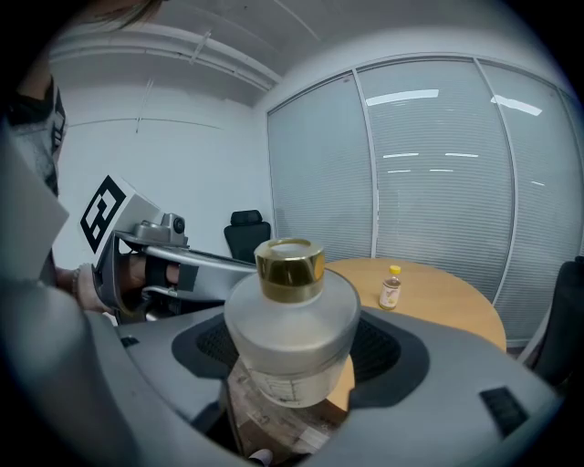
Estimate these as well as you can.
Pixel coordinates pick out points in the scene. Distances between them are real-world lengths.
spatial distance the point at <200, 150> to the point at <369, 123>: 1587mm
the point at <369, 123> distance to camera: 804mm
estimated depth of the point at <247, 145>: 1477mm
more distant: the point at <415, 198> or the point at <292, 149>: the point at <292, 149>
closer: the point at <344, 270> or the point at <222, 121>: the point at <344, 270>
